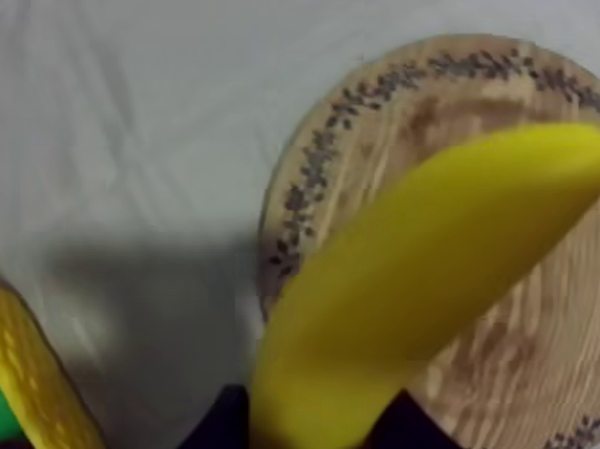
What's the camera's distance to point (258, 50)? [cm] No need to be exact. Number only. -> 36
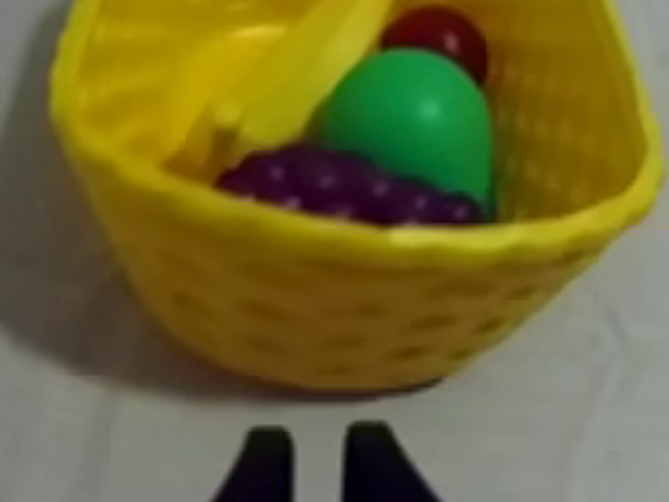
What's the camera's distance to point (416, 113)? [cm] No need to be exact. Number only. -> 32
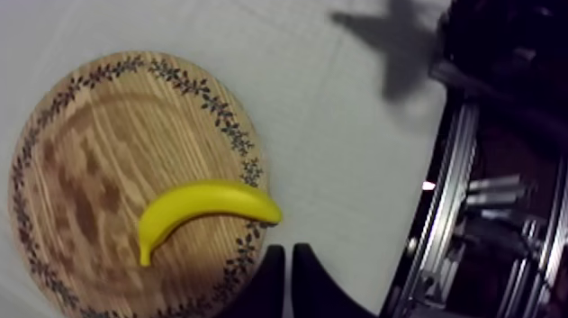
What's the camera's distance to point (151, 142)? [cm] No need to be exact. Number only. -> 37
